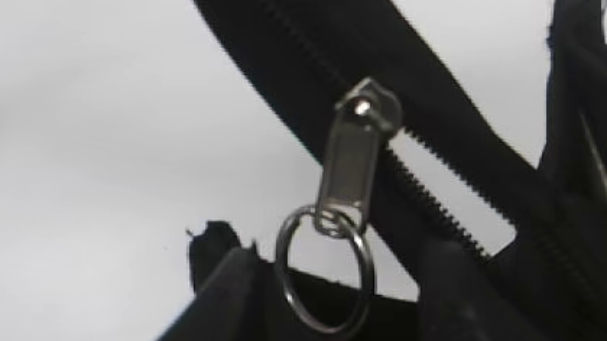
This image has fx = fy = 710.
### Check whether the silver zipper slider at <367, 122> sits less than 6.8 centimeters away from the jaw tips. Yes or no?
Yes.

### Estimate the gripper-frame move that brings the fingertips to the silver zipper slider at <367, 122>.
0.4 centimeters right; 3.1 centimeters up; 0.7 centimeters forward.

